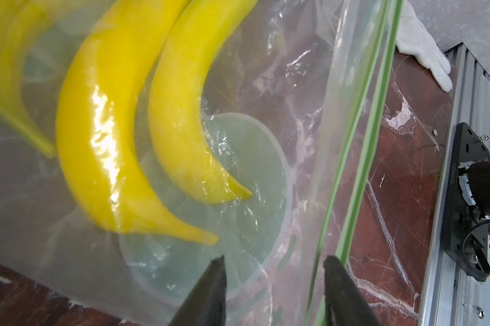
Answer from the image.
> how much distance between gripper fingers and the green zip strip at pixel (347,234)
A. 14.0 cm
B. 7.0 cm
A
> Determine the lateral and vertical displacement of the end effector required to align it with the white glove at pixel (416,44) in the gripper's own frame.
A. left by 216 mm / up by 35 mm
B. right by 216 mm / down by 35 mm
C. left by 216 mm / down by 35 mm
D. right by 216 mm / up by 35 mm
D
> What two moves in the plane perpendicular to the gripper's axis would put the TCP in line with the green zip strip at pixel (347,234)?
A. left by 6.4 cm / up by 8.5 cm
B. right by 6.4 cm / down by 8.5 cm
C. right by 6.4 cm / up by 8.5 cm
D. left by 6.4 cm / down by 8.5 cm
B
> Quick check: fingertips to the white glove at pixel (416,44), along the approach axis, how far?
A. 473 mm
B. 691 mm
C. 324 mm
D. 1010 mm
C
